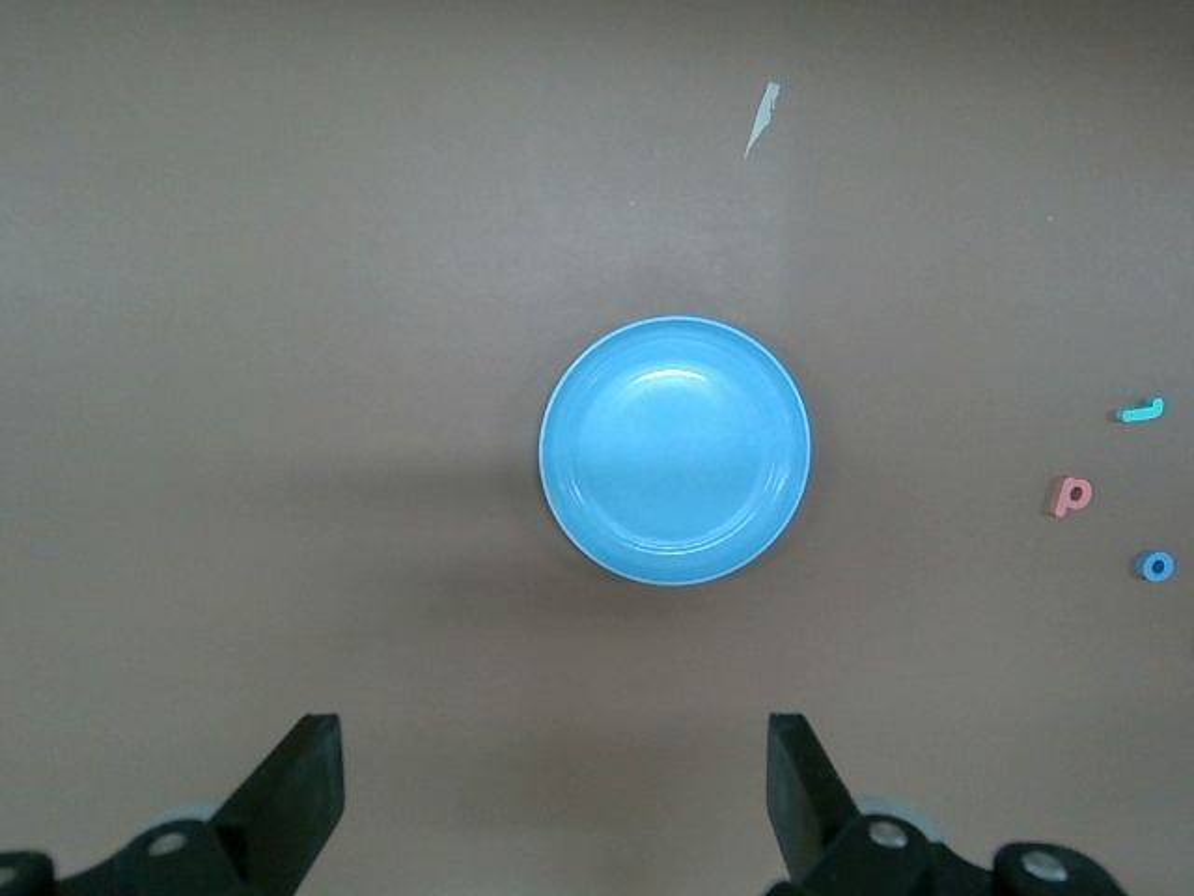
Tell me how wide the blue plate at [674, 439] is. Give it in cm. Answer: Maybe 19.8 centimeters.
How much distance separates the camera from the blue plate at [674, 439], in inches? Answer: Close to 21.2 inches.
